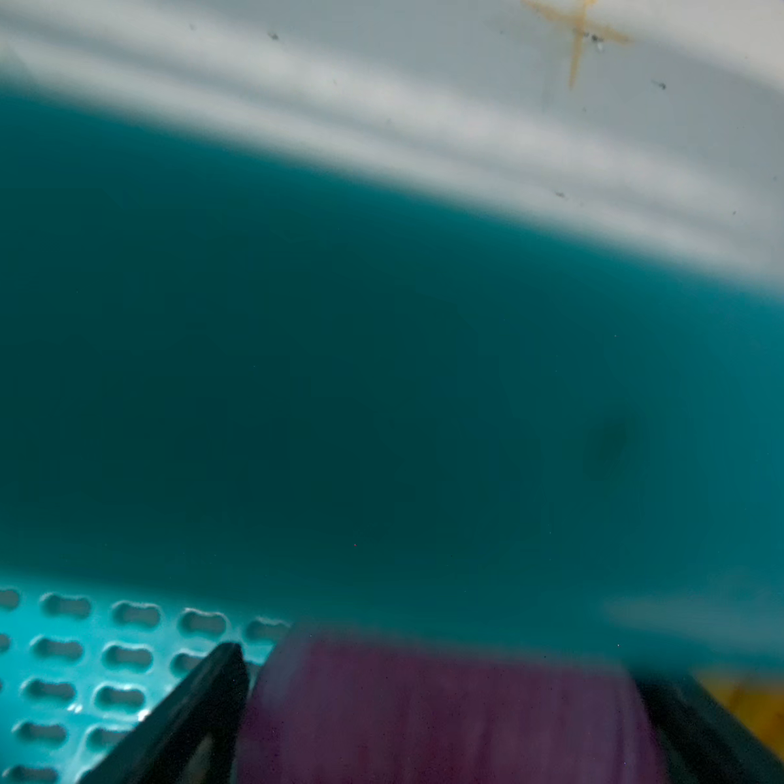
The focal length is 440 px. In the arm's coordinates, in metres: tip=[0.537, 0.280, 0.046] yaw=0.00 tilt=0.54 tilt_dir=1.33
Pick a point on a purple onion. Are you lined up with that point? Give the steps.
Purple onion: at (446, 707)
Spot straight below the gripper: (421, 663)
Offset right in the picture ≈ -0.001 m
Offset up in the picture ≈ 0.009 m (measured in the arm's xy plane; from this camera angle, the point appears below the landing spot)
Picture right, in the arm's axes = (cos(yaw), sin(yaw)) = (cos(0.00), sin(0.00)) = (1.000, 0.000)
Picture up, in the arm's axes = (-sin(yaw), cos(yaw)) = (0.000, 1.000)
Move = offset right × picture right + offset up × picture up = -0.001 × (1.000, 0.000) + 0.009 × (0.000, 1.000) = (-0.001, 0.009) m
Goal = tip + move = (0.537, 0.280) + (-0.001, 0.009) = (0.536, 0.289) m
Distance to move = √((-0.001)² + 0.009²) = 0.009 m
Lined up (within 0.02 m)? 0.009 < 0.02, so yes
